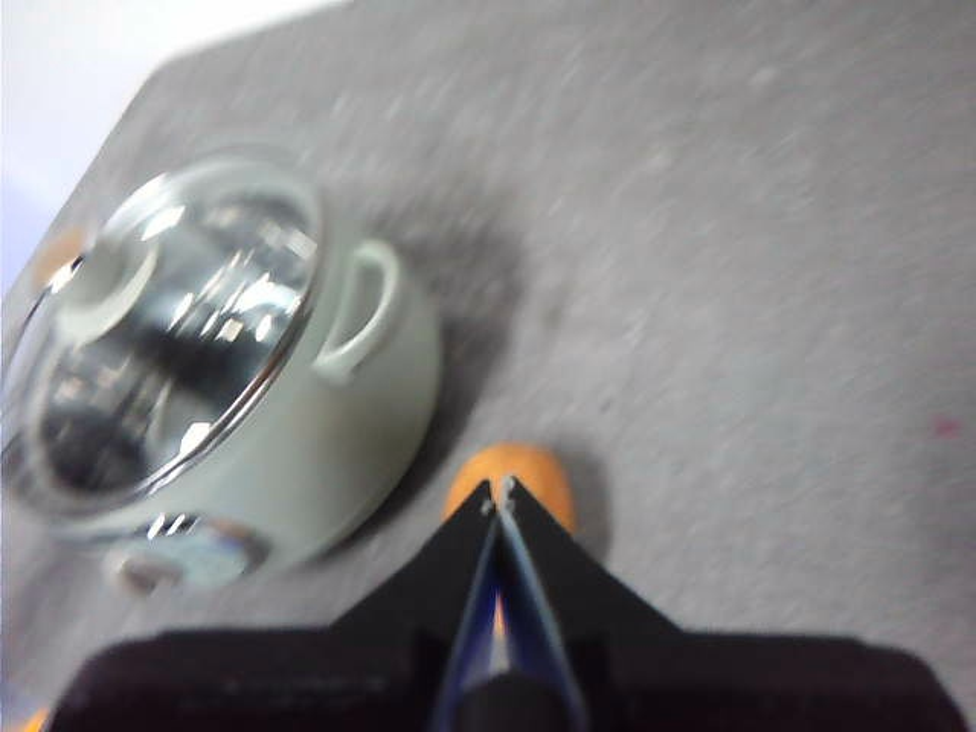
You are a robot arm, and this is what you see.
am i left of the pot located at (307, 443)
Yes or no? No
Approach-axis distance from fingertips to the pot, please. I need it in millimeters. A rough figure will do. 187
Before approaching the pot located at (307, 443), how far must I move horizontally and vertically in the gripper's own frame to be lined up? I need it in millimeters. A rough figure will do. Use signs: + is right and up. (-95, -87)
